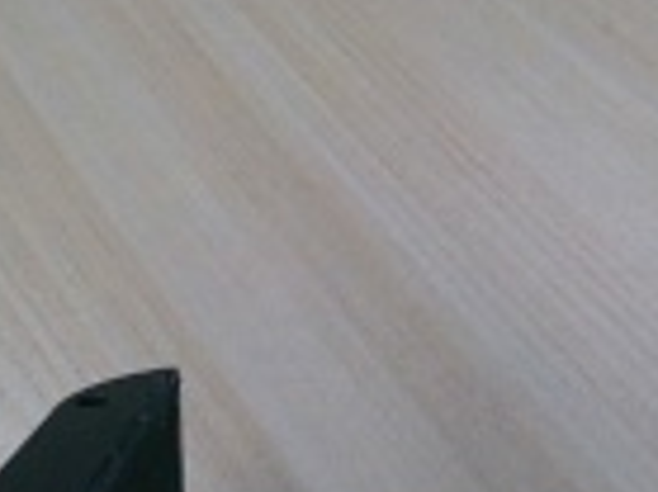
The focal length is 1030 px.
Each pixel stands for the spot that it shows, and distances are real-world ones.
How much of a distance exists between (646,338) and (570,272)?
0.049 feet

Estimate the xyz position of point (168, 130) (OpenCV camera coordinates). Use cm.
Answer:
(-2.6, -1.9, 17.5)

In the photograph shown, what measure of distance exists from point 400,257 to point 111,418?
75mm

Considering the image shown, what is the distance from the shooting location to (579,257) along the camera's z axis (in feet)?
0.49

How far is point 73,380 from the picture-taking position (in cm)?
14.7

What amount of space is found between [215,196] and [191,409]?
0.125ft

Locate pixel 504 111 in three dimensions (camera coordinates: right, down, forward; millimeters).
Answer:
(29, -21, 169)

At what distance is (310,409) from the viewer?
13.9cm

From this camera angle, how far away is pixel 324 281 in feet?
0.50

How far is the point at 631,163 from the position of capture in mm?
159

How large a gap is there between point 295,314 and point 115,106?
0.06 metres

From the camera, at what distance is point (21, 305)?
157mm

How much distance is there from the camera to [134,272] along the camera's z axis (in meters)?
0.16

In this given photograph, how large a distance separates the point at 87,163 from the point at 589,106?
0.08 m

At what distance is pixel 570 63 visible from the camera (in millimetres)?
174

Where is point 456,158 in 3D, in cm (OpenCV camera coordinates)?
(2.0, -1.3, 16.4)

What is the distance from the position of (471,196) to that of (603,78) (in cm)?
3.3

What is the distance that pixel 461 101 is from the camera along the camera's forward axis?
0.561 feet
